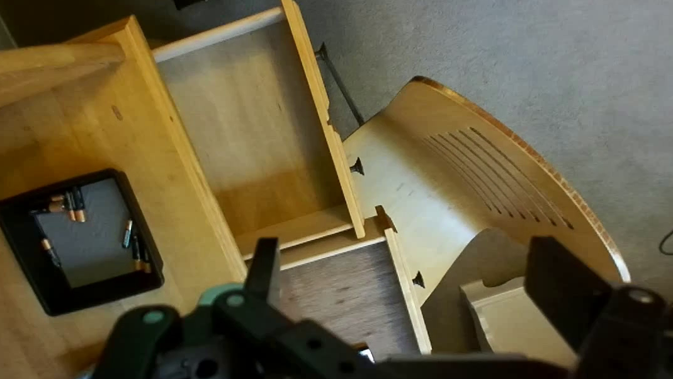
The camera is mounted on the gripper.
(1) How far does the spot at pixel (88, 307) lie from the point of view of this shot? In cm, please.
Solution: ~60.9 centimetres.
(2) At what distance from the camera does the spot at pixel (639, 179) appear? In cm, please.
Solution: ~143.9 centimetres.
(3) How far away does the spot at pixel (339, 103) sit from the point where this was shot? In cm, please.
Solution: ~135.1 centimetres.
(4) Let me know the depth of the spot at pixel (367, 129). In cm, please.
Solution: ~95.5 centimetres.
(5) From the camera's point of view, is the spot at pixel (531, 250) more than 34 centimetres away? Return a boolean.
Solution: False
